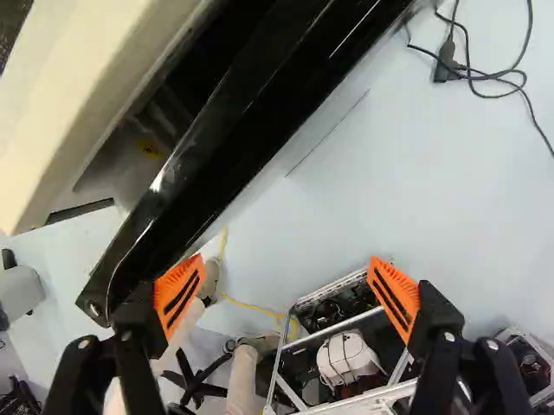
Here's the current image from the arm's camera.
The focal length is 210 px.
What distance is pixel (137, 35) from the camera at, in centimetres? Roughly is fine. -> ~9 cm
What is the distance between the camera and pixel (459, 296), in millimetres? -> ~954 mm
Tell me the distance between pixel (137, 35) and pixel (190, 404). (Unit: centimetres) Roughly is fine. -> ~197 cm
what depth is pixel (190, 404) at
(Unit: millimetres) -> ~1385 mm
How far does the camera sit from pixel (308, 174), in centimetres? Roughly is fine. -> ~88 cm
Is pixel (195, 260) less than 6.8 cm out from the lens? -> No
